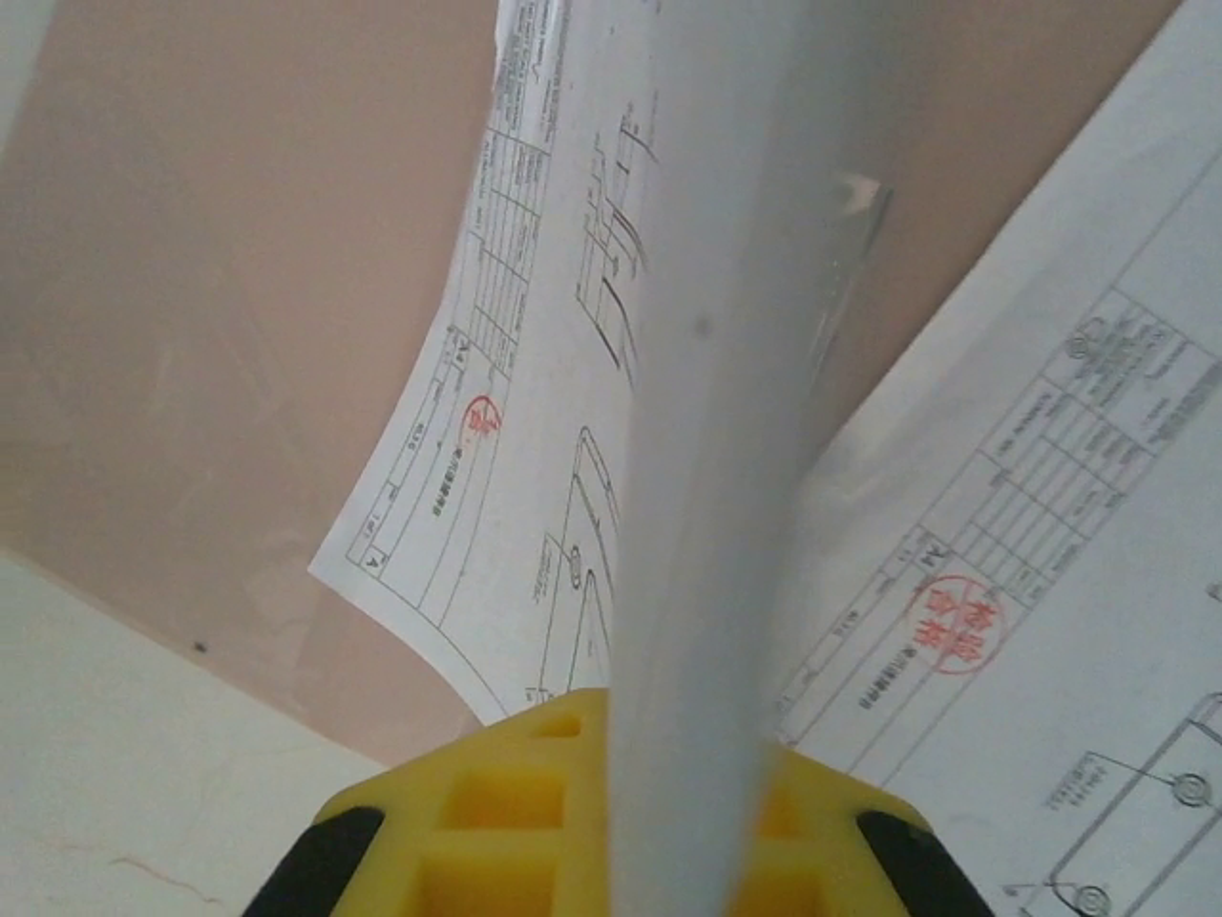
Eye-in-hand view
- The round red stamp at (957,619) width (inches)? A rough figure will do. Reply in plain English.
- About 1 inch across.
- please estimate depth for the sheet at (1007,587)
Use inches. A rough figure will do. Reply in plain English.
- 7 inches or so.
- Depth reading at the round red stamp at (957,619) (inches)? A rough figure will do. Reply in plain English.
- Estimated at 7 inches.
